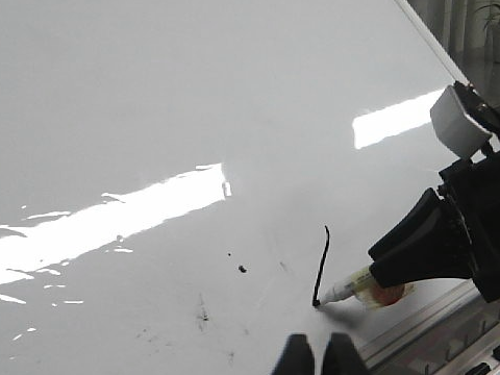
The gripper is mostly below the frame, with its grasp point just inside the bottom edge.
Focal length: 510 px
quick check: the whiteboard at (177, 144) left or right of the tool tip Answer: left
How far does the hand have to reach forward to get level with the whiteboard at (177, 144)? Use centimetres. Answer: 34.6 cm
